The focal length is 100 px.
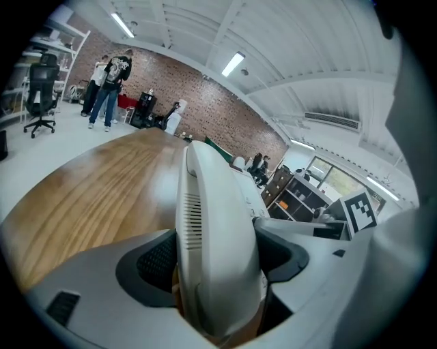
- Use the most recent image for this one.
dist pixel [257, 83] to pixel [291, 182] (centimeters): 290
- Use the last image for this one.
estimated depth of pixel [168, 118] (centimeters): 235
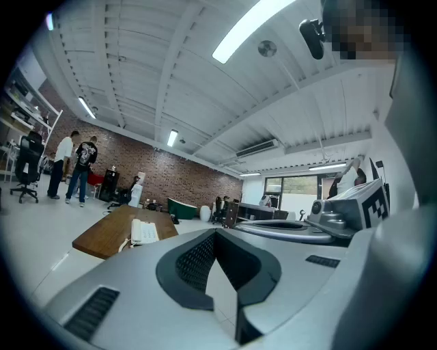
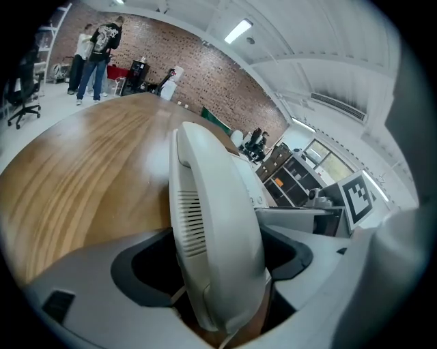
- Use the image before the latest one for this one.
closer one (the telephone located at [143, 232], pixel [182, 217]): telephone located at [143, 232]
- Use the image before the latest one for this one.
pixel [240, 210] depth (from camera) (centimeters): 204
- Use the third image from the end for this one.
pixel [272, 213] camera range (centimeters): 166
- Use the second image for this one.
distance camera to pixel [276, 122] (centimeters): 194
